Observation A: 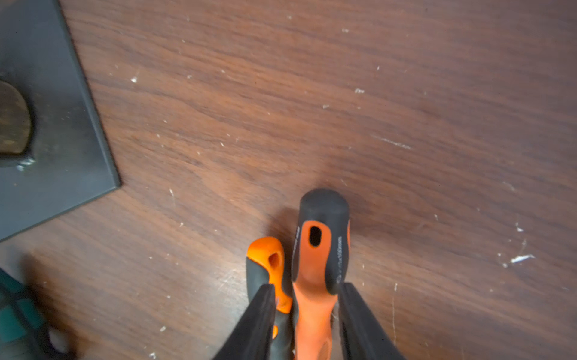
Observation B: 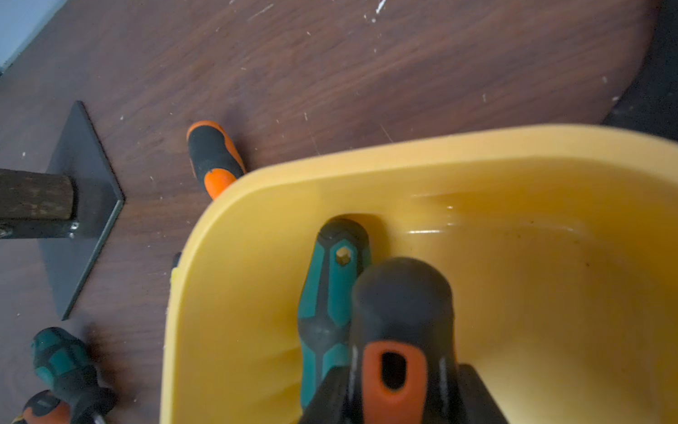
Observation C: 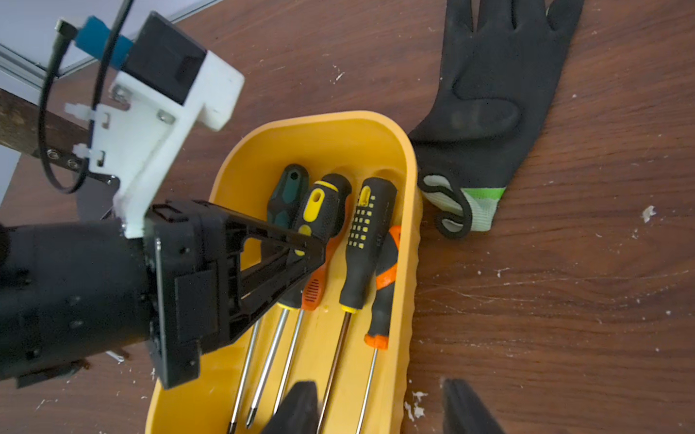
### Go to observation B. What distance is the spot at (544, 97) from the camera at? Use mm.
108

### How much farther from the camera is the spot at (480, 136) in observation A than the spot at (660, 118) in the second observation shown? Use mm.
37

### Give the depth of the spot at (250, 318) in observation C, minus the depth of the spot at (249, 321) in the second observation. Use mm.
49

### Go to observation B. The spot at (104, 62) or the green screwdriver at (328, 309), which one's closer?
green screwdriver at (328, 309)

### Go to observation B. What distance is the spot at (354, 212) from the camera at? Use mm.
124

